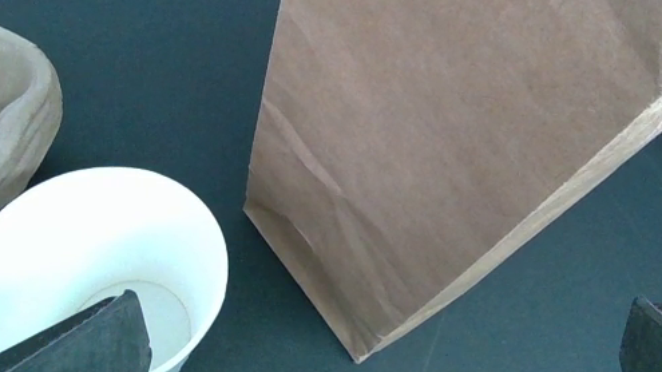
Question: How far does the arm still need to advance before the fingertips are even with the cup located at (94, 234)? Round it. Say it as you would aloud.
Answer: Twelve centimetres

Question: How far do I need to slide sideways to line up with the cup located at (94, 234)? Round it. Say it as you would aloud.
Answer: Left by thirteen centimetres

